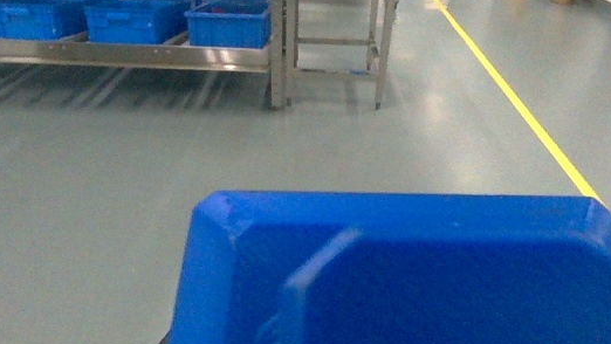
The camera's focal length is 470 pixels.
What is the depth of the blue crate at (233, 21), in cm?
206.9
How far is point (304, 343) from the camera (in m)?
0.051
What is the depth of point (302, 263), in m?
0.076
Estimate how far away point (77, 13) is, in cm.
224.9
